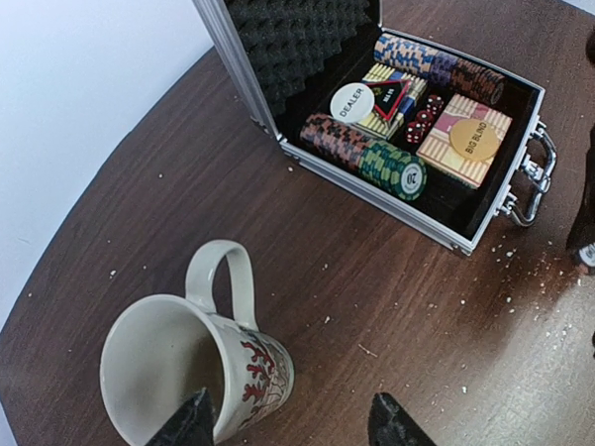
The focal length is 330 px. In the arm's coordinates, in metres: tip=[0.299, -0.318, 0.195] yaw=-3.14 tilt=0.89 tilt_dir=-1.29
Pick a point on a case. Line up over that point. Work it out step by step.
Case: pixel (308, 40)
Going straight down, the gripper lands at: (359, 388)
Gap right in the picture ≈ -0.009 m
Gap up in the picture ≈ 0.297 m
Picture right, in the arm's axes = (cos(yaw), sin(yaw)) = (cos(-3.14), sin(-3.14)) = (-1.000, -0.002)
Picture up, in the arm's axes = (-sin(yaw), cos(yaw)) = (0.002, -1.000)
Move = gap right × picture right + gap up × picture up = -0.009 × (-1.000, -0.002) + 0.297 × (0.002, -1.000) = (0.010, -0.297) m
New position = tip + move = (0.299, -0.318) + (0.010, -0.297) = (0.309, -0.615) m
Distance to move = √(0.010² + (-0.297)²) = 0.297 m
Lined up before the move (within 0.02 m)? 0.297 ≥ 0.02, so no
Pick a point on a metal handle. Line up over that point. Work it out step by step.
Metal handle: pixel (537, 173)
Going straight down, the gripper lands at: (359, 388)
Gap right in the picture ≈ 0.181 m
Gap up in the picture ≈ 0.161 m
Picture right, in the arm's axes = (cos(yaw), sin(yaw)) = (cos(-3.14), sin(-3.14)) = (-1.000, -0.002)
Picture up, in the arm's axes = (-sin(yaw), cos(yaw)) = (0.002, -1.000)
Move = gap right × picture right + gap up × picture up = 0.181 × (-1.000, -0.002) + 0.161 × (0.002, -1.000) = (-0.181, -0.161) m
New position = tip + move = (0.299, -0.318) + (-0.181, -0.161) = (0.118, -0.479) m
Distance to move = √((-0.181)² + (-0.161)²) = 0.242 m
Lined up before the move (within 0.02 m)? 0.242 ≥ 0.02, so no
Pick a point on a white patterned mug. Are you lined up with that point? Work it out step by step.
White patterned mug: pixel (169, 347)
Going straight down, the gripper lands at: (359, 388)
Gap right in the picture ≈ -0.125 m
Gap up in the picture ≈ 0.027 m
Picture right, in the arm's axes = (cos(yaw), sin(yaw)) = (cos(-3.14), sin(-3.14)) = (-1.000, -0.002)
Picture up, in the arm's axes = (-sin(yaw), cos(yaw)) = (0.002, -1.000)
Move = gap right × picture right + gap up × picture up = -0.125 × (-1.000, -0.002) + 0.027 × (0.002, -1.000) = (0.125, -0.027) m
New position = tip + move = (0.299, -0.318) + (0.125, -0.027) = (0.424, -0.345) m
Distance to move = √(0.125² + (-0.027)²) = 0.128 m
Lined up (within 0.02 m)? 0.128 ≥ 0.02, so no
